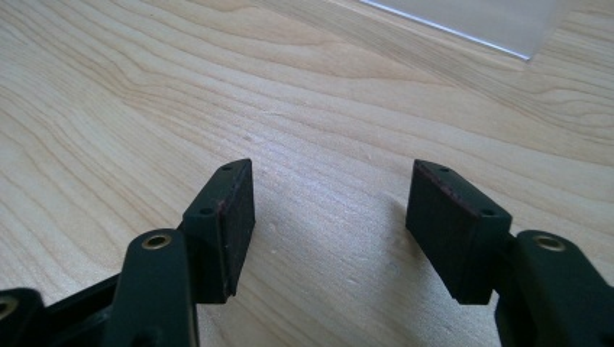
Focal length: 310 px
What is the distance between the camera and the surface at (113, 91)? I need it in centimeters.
13.9

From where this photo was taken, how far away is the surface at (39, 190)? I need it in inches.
4.5

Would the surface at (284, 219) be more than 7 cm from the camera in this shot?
Yep

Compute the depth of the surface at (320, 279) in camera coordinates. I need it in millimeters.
98

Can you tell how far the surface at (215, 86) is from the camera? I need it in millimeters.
140

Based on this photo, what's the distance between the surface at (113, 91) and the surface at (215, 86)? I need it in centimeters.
4.5

